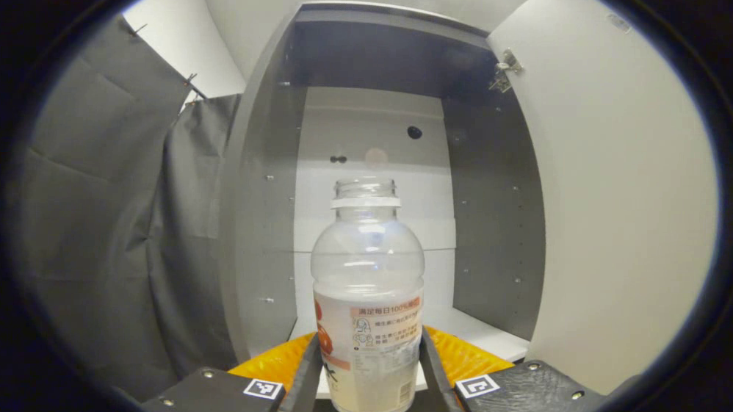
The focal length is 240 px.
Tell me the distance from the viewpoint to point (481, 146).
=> 42.8 cm
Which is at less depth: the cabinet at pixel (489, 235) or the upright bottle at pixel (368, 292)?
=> The upright bottle
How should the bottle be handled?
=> Keep it upright and grip gently
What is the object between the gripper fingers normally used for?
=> Holding drinks
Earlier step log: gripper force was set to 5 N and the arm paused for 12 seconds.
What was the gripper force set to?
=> The gripper force was set to 5 N.
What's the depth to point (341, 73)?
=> 48.9 cm
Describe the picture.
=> A gripper with orange fingers holds a clear, uncapped plastic bottle upright in front of an open, empty cabinet with grey sides and a white door.
